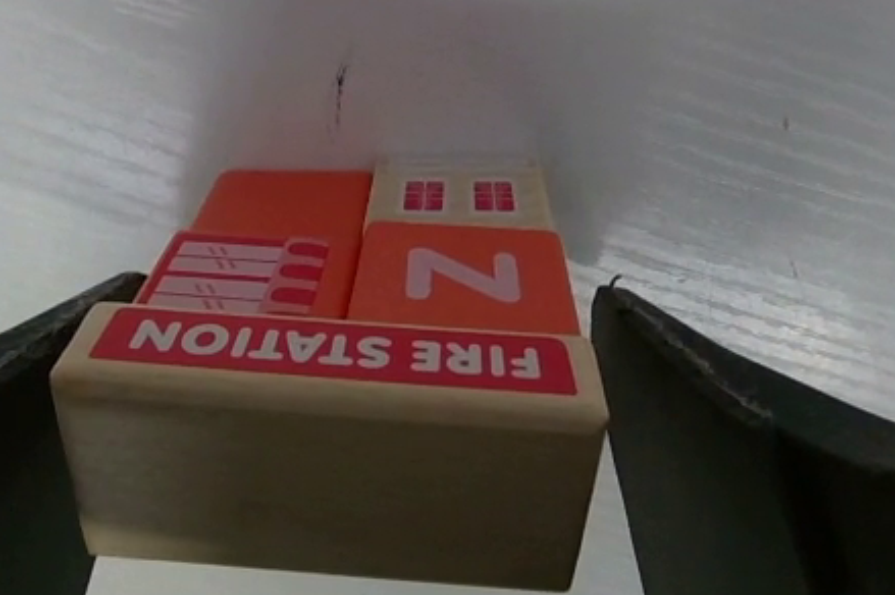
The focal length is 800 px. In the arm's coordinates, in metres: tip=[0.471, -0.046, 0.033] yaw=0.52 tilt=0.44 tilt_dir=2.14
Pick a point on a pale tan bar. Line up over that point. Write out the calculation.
Pale tan bar: pixel (329, 467)
Where the gripper would land: (369, 298)
Error right in the picture ≈ 0.000 m
Error up in the picture ≈ 0.015 m (measured in the arm's xy plane; from this camera angle, the point appears below the landing spot)
Picture right, in the arm's axes = (cos(yaw), sin(yaw)) = (cos(0.52), sin(0.52)) = (0.868, 0.497)
Picture up, in the arm's axes = (-sin(yaw), cos(yaw)) = (-0.497, 0.868)
Move = error right × picture right + error up × picture up = 0.000 × (0.868, 0.497) + 0.015 × (-0.497, 0.868) = (-0.007, 0.013) m
Goal = tip + move = (0.471, -0.046) + (-0.007, 0.013) = (0.464, -0.033) m
Distance to move = √((-0.007)² + 0.013²) = 0.015 m
Lined up to begin with (within 0.02 m)? 0.015 < 0.02, so yes
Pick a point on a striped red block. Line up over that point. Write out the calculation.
Striped red block: pixel (233, 274)
Where the gripper would land: (369, 298)
Error right in the picture ≈ -0.018 m
Error up in the picture ≈ 0.022 m
Picture right, in the arm's axes = (cos(yaw), sin(yaw)) = (cos(0.52), sin(0.52)) = (0.868, 0.497)
Picture up, in the arm's axes = (-sin(yaw), cos(yaw)) = (-0.497, 0.868)
Move = error right × picture right + error up × picture up = -0.018 × (0.868, 0.497) + 0.022 × (-0.497, 0.868) = (-0.027, 0.010) m
Goal = tip + move = (0.471, -0.046) + (-0.027, 0.010) = (0.444, -0.036) m
Distance to move = √((-0.027)² + 0.010²) = 0.029 m
Lined up to begin with (within 0.02 m)? 0.029 ≥ 0.02, so no
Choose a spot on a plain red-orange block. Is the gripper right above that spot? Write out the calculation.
Plain red-orange block: pixel (284, 206)
Where the gripper would land: (369, 298)
Error right in the picture ≈ -0.014 m
Error up in the picture ≈ 0.021 m
Picture right, in the arm's axes = (cos(yaw), sin(yaw)) = (cos(0.52), sin(0.52)) = (0.868, 0.497)
Picture up, in the arm's axes = (-sin(yaw), cos(yaw)) = (-0.497, 0.868)
Move = error right × picture right + error up × picture up = -0.014 × (0.868, 0.497) + 0.021 × (-0.497, 0.868) = (-0.023, 0.011) m
Goal = tip + move = (0.471, -0.046) + (-0.023, 0.011) = (0.448, -0.035) m
Distance to move = √((-0.023)² + 0.011²) = 0.025 m
Lined up (within 0.02 m)? 0.025 ≥ 0.02, so no
